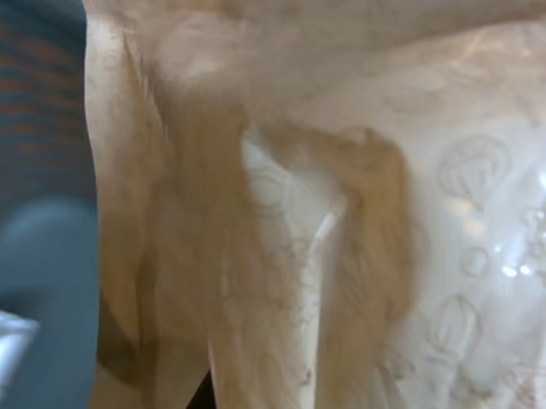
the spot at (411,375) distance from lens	67 millimetres.
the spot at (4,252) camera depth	417 millimetres.
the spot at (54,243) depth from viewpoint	428 millimetres.
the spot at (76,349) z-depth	403 millimetres.
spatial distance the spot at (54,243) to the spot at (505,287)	433 millimetres.
